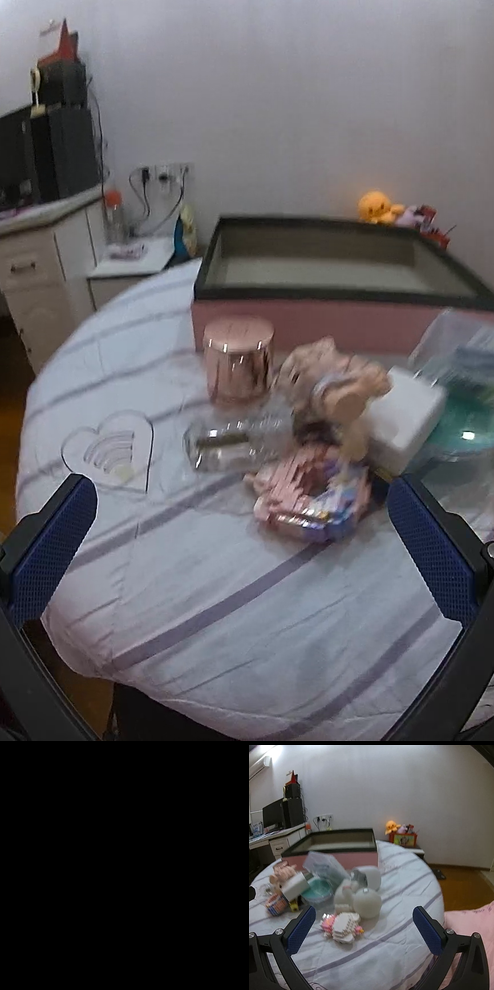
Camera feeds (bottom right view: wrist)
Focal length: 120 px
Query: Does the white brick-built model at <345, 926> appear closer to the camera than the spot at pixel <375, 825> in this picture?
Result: yes
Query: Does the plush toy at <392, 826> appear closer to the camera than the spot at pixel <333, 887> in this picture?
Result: no
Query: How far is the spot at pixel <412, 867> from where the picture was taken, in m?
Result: Looks like 0.295 m.
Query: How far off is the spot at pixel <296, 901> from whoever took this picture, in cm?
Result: I'd estimate 16.6 cm.
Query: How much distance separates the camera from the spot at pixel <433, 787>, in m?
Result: 1.117 m from the camera.
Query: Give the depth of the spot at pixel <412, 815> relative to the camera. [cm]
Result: About 135.0 cm from the camera.
